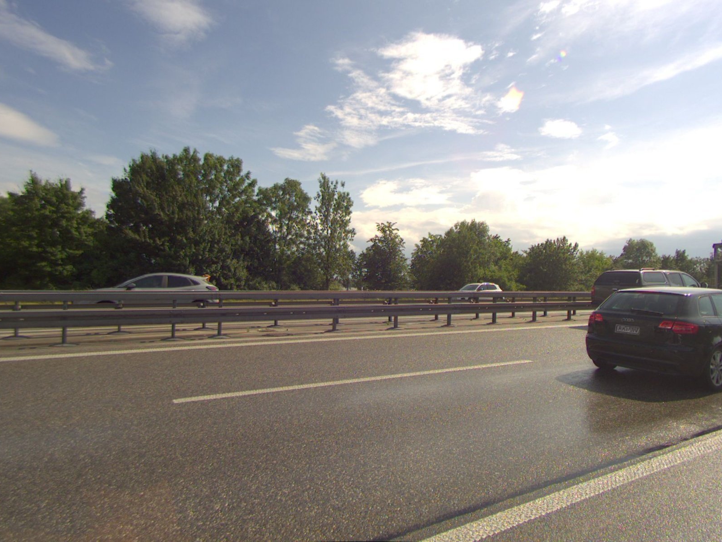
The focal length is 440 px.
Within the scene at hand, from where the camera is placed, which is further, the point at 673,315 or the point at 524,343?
the point at 524,343

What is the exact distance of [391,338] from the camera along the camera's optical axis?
9.94m

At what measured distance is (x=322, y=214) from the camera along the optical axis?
4039 centimetres

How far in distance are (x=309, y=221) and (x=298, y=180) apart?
3.75 metres

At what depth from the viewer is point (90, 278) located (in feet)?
100

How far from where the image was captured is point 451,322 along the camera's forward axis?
1363 centimetres

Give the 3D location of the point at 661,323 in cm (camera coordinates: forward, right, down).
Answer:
(589, 402, 67)

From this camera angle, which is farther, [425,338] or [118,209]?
[118,209]

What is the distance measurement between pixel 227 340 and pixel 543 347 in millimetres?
6655

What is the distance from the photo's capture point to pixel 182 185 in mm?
37654

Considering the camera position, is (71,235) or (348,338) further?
(71,235)

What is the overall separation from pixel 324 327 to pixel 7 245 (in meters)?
26.7

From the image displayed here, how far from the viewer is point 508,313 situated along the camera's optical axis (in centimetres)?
1776

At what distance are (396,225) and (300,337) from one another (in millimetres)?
46211

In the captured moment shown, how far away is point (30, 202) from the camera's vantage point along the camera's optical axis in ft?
92.7

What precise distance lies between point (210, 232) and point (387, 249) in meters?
25.4

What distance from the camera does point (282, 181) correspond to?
39277mm

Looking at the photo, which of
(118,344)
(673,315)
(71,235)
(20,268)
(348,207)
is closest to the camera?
(673,315)

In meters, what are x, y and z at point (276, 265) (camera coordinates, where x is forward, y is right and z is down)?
(40.72, -7.69, -0.44)

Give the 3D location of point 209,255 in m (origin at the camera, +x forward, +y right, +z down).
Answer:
(35.01, -11.90, -1.16)

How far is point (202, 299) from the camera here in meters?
12.1

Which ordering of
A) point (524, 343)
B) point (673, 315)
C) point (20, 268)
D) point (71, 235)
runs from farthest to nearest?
point (71, 235)
point (20, 268)
point (524, 343)
point (673, 315)

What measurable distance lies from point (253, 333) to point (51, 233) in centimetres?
2548
